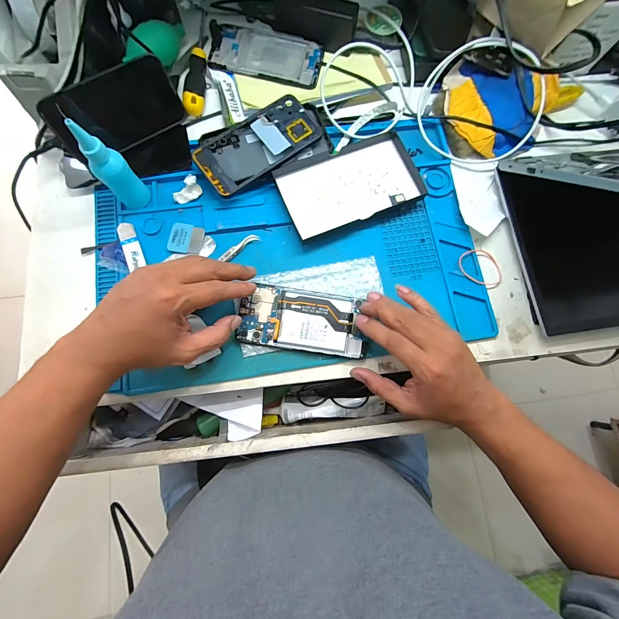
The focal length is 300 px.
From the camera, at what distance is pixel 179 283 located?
0.885ft

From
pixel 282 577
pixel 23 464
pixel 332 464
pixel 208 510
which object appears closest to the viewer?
pixel 282 577

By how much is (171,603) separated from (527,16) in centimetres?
70.0

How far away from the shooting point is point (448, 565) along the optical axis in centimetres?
22.4

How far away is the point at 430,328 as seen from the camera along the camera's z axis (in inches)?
12.43

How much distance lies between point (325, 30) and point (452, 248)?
363 millimetres

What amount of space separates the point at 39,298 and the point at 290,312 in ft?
0.995

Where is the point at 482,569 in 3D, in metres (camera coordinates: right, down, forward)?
(0.131, 0.197, 0.230)

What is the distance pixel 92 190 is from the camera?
0.403 meters

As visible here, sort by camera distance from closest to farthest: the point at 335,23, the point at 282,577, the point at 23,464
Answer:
the point at 282,577 < the point at 23,464 < the point at 335,23

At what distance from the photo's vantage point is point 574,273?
734mm

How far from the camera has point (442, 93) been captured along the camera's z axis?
431 millimetres

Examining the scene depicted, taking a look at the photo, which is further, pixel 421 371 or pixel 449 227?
pixel 449 227

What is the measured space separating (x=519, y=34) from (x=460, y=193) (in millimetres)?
218

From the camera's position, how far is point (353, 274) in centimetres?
38.1

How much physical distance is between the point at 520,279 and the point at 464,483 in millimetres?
958

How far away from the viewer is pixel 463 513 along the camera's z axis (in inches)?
41.24

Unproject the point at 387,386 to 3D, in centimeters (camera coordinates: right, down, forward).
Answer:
(8.5, 8.4, 32.8)

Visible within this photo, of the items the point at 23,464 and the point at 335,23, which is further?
the point at 335,23

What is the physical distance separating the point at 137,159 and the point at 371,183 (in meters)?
0.346

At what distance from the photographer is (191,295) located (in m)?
0.271

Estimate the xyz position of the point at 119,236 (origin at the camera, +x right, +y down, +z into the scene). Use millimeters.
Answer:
(-239, -92, 380)

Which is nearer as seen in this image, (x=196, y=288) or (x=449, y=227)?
(x=196, y=288)
